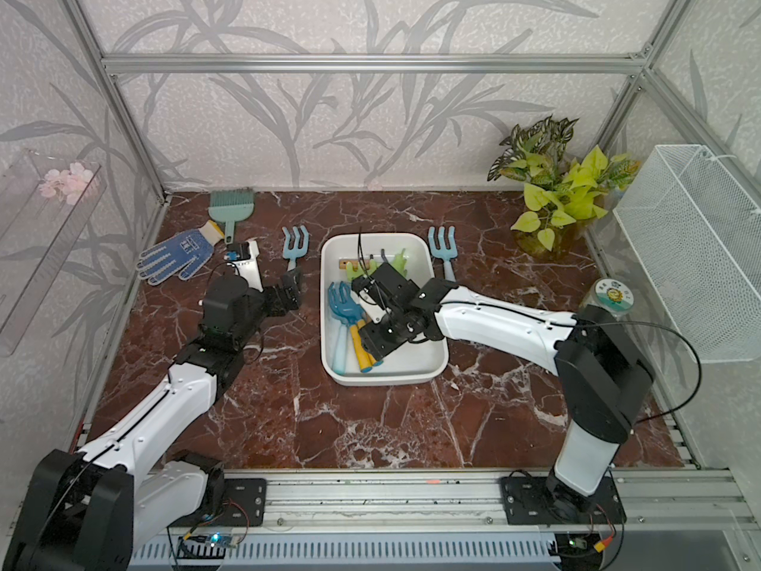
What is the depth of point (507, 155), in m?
1.00
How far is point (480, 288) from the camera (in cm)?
103.6
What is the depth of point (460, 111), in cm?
108.3
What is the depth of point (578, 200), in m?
0.88
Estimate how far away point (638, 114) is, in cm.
102.1
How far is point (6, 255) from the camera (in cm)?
72.8
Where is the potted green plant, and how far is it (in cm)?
(561, 192), 91.1 cm
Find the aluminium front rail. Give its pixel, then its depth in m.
(332, 501), 0.764 m
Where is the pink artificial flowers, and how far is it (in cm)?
(68, 184), 78.3 cm
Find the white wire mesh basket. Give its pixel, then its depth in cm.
(719, 300), 94.5 cm
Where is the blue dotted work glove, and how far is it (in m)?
(190, 249), 1.099 m
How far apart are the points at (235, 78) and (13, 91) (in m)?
0.42
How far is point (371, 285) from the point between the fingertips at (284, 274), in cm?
21.0
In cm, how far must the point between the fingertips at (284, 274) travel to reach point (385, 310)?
23.2
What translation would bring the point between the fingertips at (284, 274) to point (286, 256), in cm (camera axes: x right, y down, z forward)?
-2.9, -2.0, 23.2
